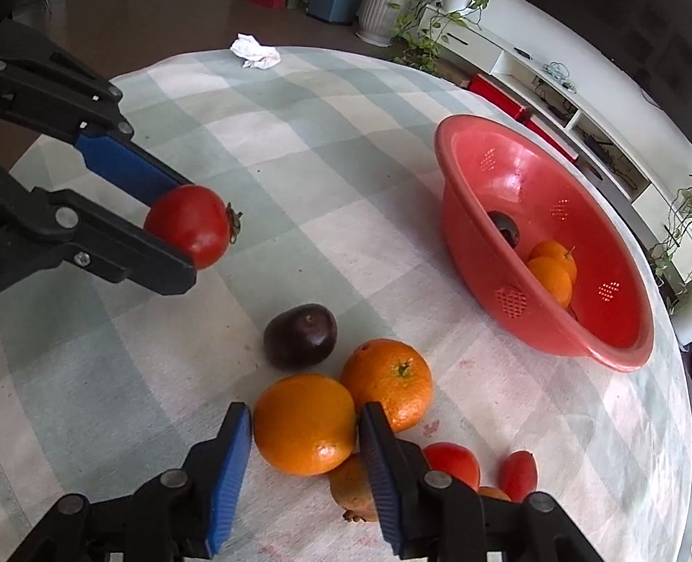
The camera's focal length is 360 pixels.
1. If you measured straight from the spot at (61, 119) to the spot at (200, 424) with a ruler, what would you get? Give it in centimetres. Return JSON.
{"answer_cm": 13.5}
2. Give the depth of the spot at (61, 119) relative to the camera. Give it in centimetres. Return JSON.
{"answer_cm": 9.6}
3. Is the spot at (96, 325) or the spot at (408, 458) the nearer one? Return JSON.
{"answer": "spot at (408, 458)"}
